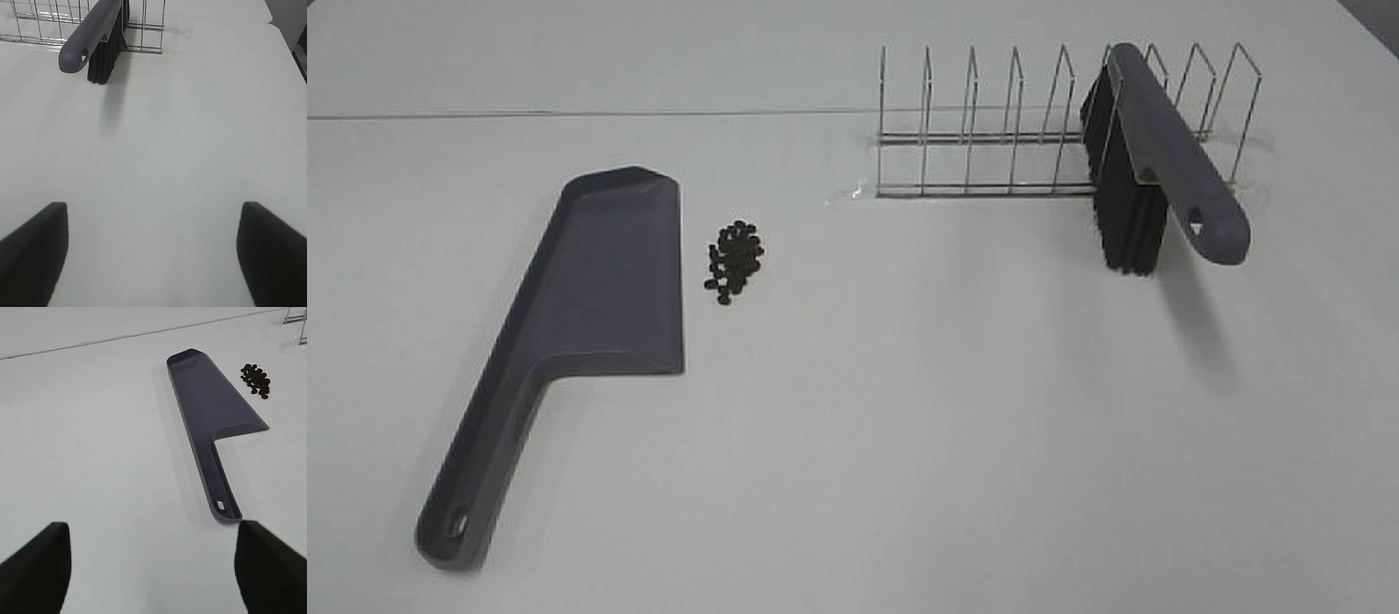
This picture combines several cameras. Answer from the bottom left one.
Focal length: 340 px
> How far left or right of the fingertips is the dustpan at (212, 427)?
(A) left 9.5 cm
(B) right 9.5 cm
B
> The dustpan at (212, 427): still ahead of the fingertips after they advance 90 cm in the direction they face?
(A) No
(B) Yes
A
